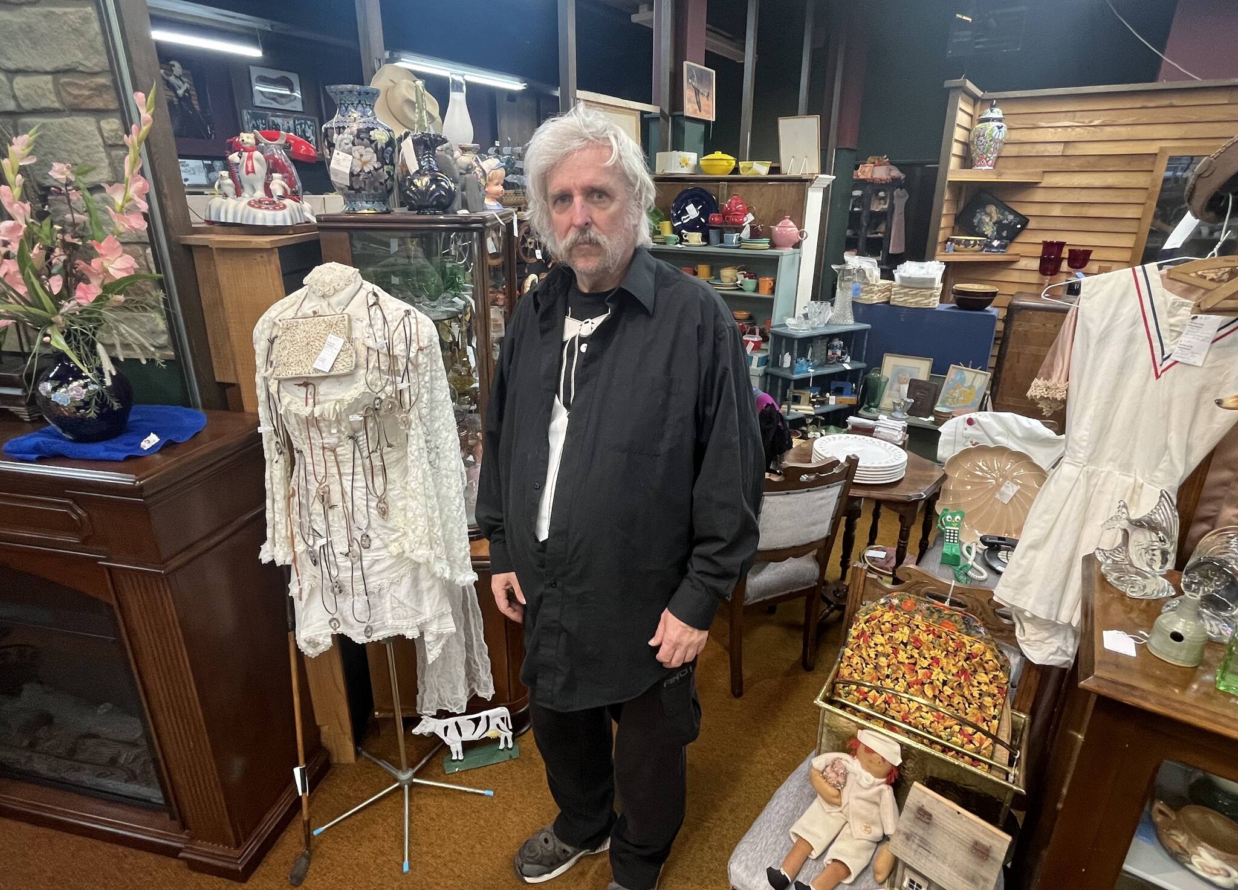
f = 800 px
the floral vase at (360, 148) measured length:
0.30 m
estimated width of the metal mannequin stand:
0.37 m
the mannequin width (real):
0.43 m
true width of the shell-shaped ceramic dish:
0.34 m
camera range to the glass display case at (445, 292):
1.96 m
